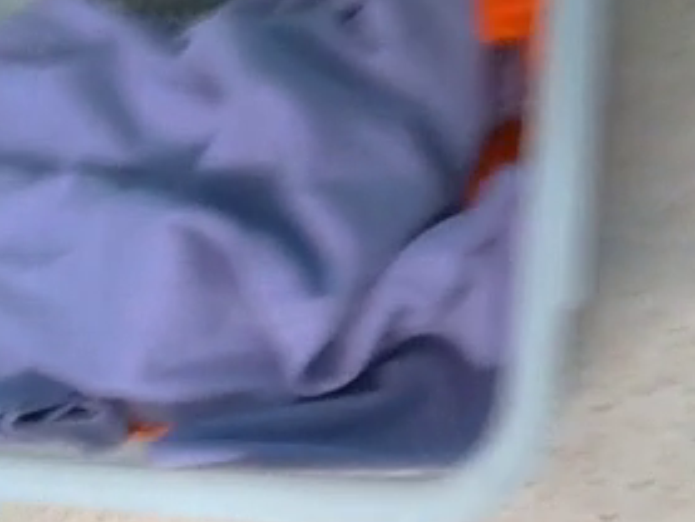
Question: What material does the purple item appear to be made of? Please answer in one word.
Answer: Fabric

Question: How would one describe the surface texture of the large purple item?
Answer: Wrinkled, with soft folds

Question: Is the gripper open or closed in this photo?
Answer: The gripper is not visible in this photo, so its state cannot be determined.

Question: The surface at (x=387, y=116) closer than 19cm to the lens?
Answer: no

